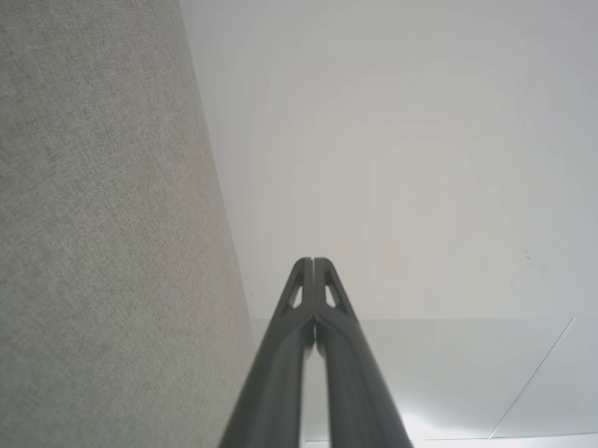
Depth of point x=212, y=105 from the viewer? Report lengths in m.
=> 0.510
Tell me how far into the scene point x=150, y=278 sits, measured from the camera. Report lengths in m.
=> 0.244
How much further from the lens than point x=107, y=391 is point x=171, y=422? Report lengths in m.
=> 0.065
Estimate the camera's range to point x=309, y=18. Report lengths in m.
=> 0.416
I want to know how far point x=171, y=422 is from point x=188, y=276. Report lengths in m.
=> 0.122
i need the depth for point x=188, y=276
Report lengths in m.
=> 0.298
